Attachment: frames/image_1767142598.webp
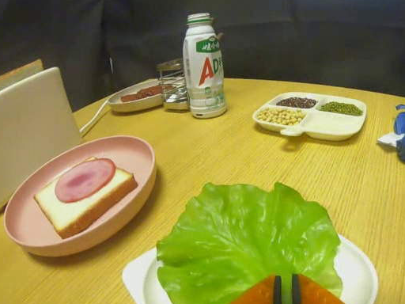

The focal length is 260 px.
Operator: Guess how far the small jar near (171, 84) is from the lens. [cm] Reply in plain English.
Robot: Close to 51.0cm.
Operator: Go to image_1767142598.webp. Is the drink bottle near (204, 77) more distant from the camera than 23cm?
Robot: yes
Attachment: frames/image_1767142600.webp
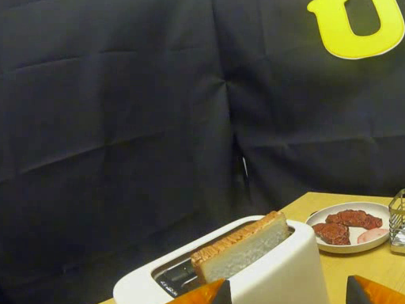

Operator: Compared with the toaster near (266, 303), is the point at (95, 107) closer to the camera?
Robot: no
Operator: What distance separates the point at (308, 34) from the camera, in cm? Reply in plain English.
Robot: It's 74.9cm away.
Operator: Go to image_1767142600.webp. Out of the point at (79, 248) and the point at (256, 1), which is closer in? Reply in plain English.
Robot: The point at (79, 248), by the look of it.
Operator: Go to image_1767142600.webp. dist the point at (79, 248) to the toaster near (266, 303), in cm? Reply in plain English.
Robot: approx 72.3cm
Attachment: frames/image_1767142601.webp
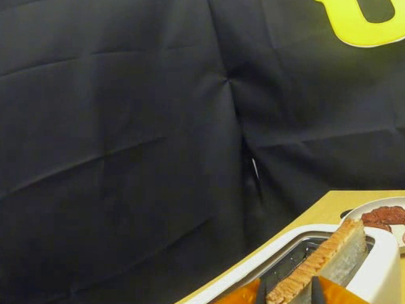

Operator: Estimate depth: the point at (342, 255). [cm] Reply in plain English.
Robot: It's 14.0cm away.
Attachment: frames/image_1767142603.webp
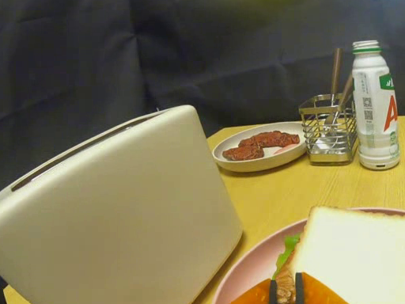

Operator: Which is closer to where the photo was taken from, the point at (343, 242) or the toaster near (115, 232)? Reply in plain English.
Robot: The point at (343, 242) is closer.
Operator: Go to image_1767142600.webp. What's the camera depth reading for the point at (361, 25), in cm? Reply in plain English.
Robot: The depth is 59.1cm.
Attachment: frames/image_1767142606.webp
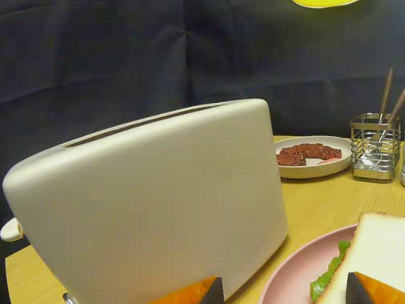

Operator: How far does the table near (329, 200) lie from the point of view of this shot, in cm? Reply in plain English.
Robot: Around 32.5cm.
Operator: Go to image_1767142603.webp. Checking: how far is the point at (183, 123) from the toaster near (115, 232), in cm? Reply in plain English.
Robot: About 10.8cm.
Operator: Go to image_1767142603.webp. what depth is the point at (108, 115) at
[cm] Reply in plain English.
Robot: That's 90.4cm.
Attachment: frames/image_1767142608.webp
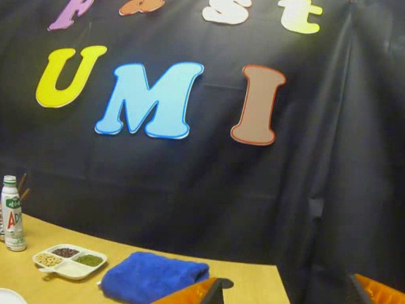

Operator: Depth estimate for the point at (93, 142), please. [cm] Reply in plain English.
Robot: Its depth is about 88.1cm.
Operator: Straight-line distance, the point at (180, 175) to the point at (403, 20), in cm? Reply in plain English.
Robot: Estimated: 95.6cm.
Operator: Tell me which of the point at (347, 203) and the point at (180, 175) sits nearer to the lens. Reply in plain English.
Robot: The point at (347, 203) is the nearer one.
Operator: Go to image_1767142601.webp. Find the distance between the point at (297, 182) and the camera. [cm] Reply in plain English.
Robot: About 85.8cm from the camera.
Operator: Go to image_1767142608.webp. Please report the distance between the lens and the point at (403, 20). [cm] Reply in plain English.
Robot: It's about 55.8cm away.
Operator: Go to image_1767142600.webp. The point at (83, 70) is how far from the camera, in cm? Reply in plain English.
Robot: Close to 76.8cm.
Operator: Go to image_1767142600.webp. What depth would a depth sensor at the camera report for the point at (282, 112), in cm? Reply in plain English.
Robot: 88.0cm, roughly.
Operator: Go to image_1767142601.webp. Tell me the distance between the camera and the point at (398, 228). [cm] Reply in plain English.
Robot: It's roughly 35.8cm from the lens.
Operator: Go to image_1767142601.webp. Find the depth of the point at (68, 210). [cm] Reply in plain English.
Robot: That's 63.1cm.
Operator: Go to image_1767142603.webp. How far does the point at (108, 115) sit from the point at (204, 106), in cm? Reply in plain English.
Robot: My estimate is 35.4cm.
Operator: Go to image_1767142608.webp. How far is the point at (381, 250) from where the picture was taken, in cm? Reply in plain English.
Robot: That's 48.0cm.
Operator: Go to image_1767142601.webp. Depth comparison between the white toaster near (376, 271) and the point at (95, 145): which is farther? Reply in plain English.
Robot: Probably the point at (95, 145).
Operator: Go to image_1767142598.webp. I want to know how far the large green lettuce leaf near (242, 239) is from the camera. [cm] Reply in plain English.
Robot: About 16.6cm.
